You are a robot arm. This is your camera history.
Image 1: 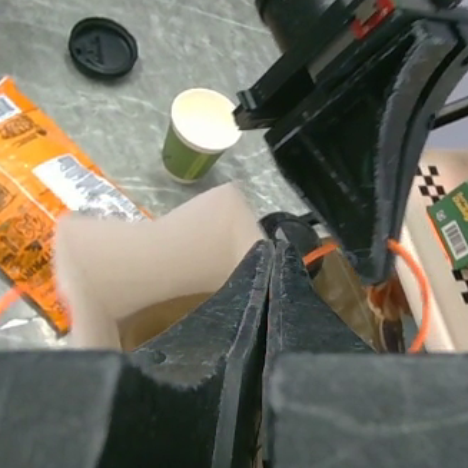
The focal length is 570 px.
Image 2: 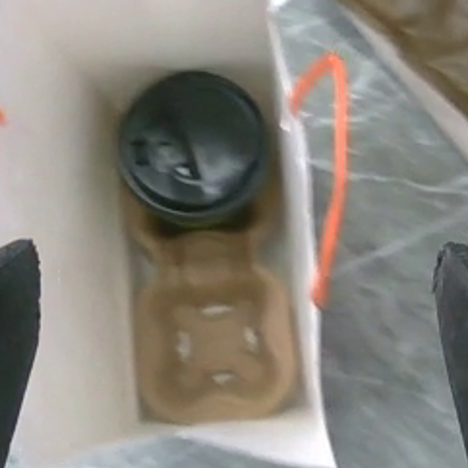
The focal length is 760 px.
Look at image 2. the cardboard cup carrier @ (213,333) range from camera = 52.4 centimetres
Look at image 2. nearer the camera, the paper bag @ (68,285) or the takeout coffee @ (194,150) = The paper bag
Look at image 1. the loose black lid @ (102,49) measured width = 9.2 centimetres
